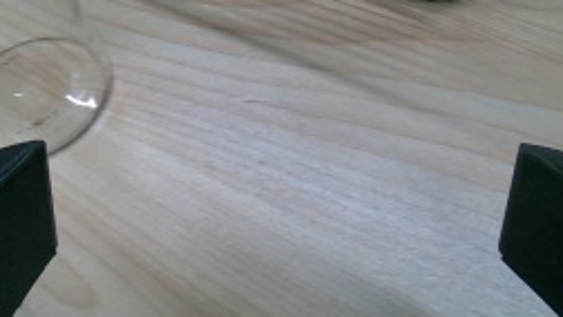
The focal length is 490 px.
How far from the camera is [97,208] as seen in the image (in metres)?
0.143

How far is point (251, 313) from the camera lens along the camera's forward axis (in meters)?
0.129

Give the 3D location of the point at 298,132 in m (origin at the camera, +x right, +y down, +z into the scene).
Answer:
(0.005, -0.008, 0.154)

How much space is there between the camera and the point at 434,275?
0.132m

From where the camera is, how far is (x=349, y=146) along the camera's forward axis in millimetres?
151

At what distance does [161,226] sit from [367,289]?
59mm

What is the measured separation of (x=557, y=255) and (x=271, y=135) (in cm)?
8.8

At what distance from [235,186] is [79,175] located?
0.050 metres

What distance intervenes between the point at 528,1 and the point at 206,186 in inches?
5.17

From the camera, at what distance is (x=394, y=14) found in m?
0.176

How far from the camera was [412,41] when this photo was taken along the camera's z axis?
0.558 feet

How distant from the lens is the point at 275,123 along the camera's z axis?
156 millimetres

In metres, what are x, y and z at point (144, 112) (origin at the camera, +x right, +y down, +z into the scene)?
(-0.046, -0.015, 0.159)

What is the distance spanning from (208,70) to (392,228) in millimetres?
80

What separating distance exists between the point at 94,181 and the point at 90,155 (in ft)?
0.033

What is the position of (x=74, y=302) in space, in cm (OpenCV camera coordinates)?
(-5.6, 3.9, 13.0)

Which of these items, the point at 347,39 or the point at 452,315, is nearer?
the point at 452,315

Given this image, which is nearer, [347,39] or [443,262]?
[443,262]

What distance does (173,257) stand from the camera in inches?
5.35

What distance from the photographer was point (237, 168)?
14.9cm

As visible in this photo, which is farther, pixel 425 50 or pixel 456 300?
pixel 425 50
